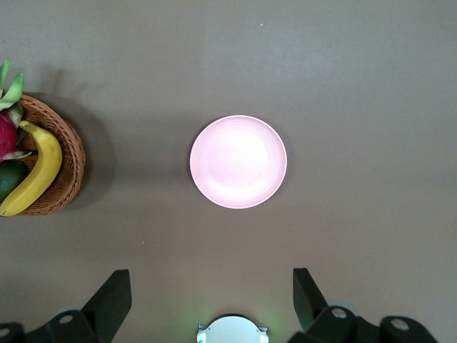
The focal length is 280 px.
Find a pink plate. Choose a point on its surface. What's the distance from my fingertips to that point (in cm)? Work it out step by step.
Where the fingertips would meet: pixel (212, 273), depth ≈ 16.4 cm
Pink plate: pixel (237, 161), depth ≈ 57.0 cm
Forward = object depth - fingertip depth = 57.0 - 16.4 = 40.6 cm
Right of the fingertips ≈ 2.5 cm
Down from the fingertips ≈ -8.4 cm
Distance = sqrt(forward^2 + right^2 + down^2) = sqrt(40.6^2 + 2.5^2 + (-8.4)^2) = 41.5 cm
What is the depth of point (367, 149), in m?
0.571
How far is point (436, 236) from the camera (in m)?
0.627
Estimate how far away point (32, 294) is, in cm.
68.0
